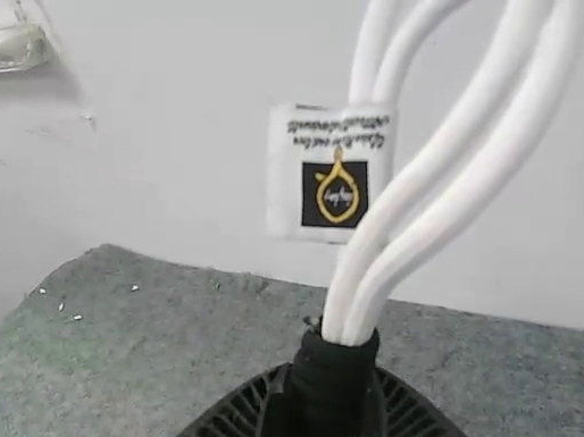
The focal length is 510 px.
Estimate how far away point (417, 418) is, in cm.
10.4
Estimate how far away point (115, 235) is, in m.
0.66
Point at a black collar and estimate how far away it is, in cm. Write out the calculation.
Position in the image: (322, 414)
Edges: (285, 386), (363, 404)
Span in the image = √((363 − 285)² + (404 − 386)²) = 80 px
Physical span ≈ 1.9 cm
Depth = focal length × physical span / span in the image = 510 × 1.9 / 80 = 12.1 cm
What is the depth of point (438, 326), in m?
0.48
